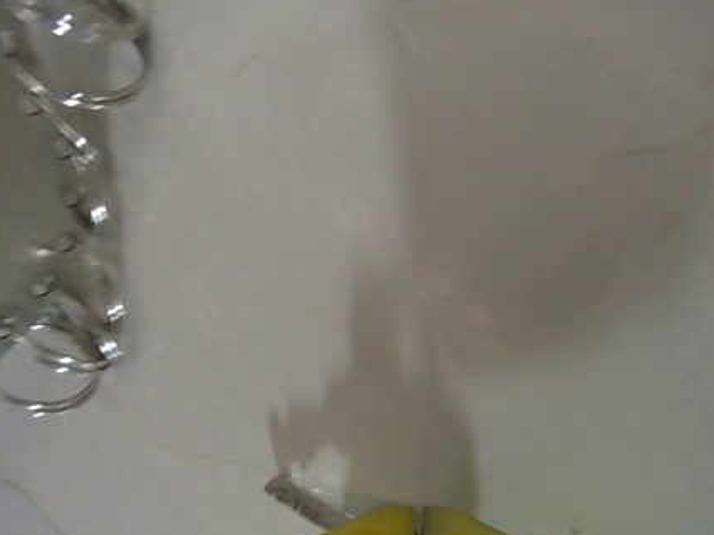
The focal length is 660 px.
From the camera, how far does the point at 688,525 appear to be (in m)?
0.079

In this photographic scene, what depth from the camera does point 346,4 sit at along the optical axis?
9.3cm

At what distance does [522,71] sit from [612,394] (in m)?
0.042

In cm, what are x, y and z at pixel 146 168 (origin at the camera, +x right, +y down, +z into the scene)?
(-3.8, -1.8, 12.2)

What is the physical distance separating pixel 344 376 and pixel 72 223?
5.9 centimetres

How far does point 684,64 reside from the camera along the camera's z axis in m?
0.070

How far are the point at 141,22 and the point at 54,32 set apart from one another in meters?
0.014

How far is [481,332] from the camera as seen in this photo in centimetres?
9.1

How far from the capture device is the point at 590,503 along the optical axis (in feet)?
0.283

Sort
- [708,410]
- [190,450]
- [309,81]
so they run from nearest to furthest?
[708,410], [309,81], [190,450]

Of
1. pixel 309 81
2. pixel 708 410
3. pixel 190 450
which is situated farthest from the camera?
pixel 190 450

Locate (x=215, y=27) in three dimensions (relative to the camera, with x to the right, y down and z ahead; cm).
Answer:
(-2.2, -3.7, 10.7)

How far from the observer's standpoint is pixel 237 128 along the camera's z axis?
0.108 meters

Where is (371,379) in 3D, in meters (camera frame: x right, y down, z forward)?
(0.002, 0.018, 0.103)

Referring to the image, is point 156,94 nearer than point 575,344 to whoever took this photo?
No

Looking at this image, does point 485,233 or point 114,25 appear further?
point 114,25

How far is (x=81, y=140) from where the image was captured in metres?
0.123

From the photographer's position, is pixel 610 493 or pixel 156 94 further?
pixel 156 94

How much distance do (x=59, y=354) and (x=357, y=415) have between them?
0.250 ft

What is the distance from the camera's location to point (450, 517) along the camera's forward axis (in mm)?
84

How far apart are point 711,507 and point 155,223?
0.101 metres

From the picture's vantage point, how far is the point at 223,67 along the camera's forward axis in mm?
107

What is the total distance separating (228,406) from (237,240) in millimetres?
32
